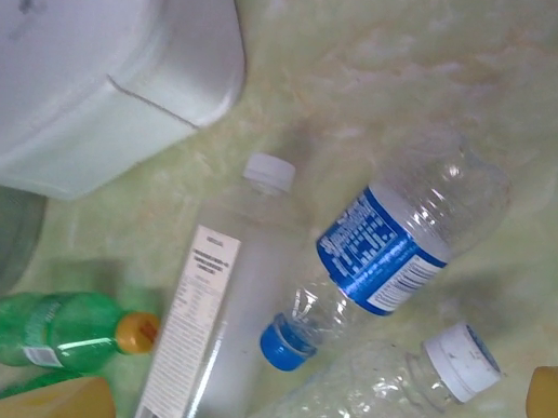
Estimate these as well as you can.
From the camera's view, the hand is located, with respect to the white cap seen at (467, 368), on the left.
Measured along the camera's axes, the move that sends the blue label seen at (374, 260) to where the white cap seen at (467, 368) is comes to 3.8 cm to the right, 4.5 cm down and 1.4 cm back.
